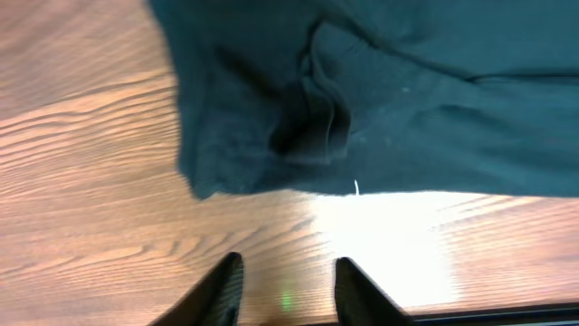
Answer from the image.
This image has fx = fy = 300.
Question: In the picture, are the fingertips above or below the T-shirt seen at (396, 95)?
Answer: The fingertips appear below the T-shirt seen at (396, 95) in the picture.

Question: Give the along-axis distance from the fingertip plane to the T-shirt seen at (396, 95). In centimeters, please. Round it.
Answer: Depth-wise, along the approach, the T-shirt seen at (396, 95) lies in front of the fingers by 12 cm.

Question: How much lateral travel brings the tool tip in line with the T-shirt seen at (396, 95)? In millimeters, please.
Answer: Laterally, the T-shirt seen at (396, 95) lies away from the gripper tips by 70 mm right.

